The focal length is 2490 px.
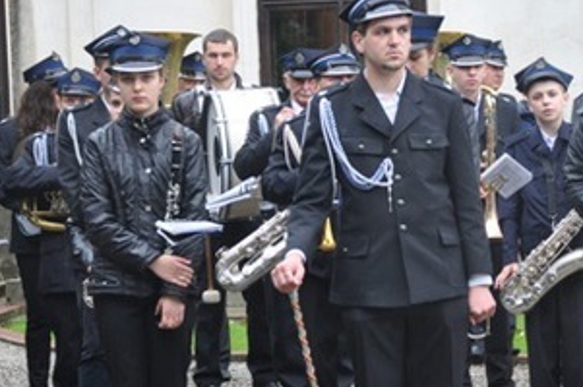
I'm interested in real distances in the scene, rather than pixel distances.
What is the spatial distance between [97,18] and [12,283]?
8.26ft

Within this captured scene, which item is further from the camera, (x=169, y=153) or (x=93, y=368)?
(x=93, y=368)

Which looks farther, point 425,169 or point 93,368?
point 93,368

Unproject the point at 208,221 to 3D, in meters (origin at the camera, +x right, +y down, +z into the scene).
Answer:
(-0.34, 0.12, 10.26)

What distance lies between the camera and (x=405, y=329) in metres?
9.65

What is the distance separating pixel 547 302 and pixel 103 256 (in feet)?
11.1

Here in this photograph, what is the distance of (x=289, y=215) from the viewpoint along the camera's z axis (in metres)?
9.75

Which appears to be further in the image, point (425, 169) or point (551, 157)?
point (551, 157)

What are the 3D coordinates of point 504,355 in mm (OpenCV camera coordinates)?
(1202, 913, 14018)

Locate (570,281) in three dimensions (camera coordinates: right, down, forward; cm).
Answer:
(143, 45, 1271)

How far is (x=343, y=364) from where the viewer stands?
12946 millimetres

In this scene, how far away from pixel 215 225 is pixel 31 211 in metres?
3.21

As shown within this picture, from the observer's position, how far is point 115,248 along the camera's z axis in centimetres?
1002

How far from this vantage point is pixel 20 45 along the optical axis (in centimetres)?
2112

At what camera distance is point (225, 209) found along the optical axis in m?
13.4

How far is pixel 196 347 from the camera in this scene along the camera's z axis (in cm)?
1469

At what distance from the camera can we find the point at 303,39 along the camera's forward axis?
21.1 metres

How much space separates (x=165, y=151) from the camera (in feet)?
33.4

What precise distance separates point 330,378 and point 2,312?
824cm

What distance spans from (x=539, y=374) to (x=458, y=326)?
3.22 m

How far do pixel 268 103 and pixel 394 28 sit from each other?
4.03 m
